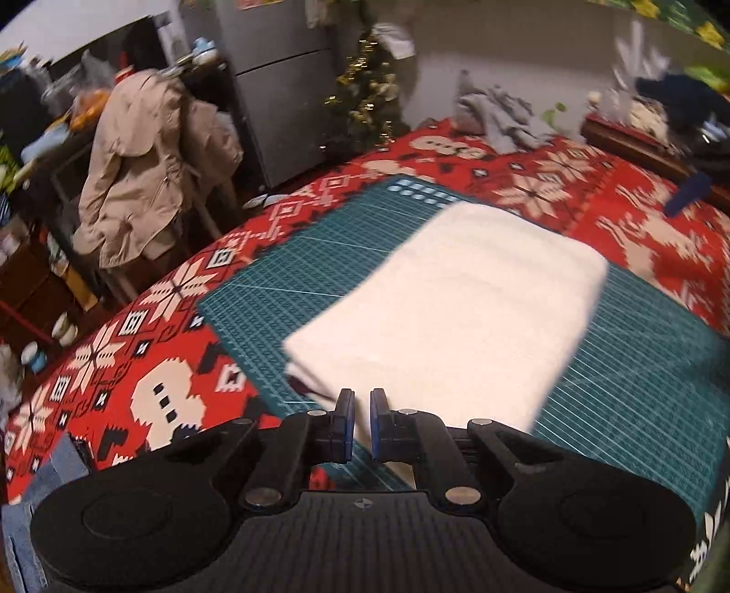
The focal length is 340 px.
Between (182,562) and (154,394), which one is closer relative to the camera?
(182,562)

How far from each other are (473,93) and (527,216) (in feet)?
0.842

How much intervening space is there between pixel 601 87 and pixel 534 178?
739 millimetres

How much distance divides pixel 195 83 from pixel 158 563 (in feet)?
5.206

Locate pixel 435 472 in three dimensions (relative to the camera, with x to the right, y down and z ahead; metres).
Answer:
(0.015, 0.034, 0.067)

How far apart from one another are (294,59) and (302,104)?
0.770ft

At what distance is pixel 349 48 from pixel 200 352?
5.025 feet

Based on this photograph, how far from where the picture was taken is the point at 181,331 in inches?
11.34

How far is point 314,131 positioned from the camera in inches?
57.45

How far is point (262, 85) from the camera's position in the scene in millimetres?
1166

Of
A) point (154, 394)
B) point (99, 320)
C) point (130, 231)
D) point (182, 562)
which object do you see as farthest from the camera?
point (99, 320)

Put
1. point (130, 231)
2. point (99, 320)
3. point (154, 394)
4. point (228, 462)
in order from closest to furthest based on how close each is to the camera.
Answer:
point (228, 462)
point (154, 394)
point (130, 231)
point (99, 320)

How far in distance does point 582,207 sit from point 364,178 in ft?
0.915

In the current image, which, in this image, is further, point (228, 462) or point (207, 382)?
point (207, 382)

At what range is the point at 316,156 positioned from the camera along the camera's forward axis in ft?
5.080

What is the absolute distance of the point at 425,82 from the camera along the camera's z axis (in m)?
1.141

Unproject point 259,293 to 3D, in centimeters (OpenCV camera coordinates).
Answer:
(-9.7, -2.3, 30.3)

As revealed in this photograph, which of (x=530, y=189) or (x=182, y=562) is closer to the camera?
(x=182, y=562)

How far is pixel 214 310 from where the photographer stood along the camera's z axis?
11.75 inches

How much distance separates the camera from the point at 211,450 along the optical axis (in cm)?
7.4

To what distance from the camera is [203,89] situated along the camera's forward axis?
1.105 metres

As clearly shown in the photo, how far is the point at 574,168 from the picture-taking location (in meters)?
0.380

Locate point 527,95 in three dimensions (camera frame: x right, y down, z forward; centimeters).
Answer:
(55.1, -75.3, 86.4)
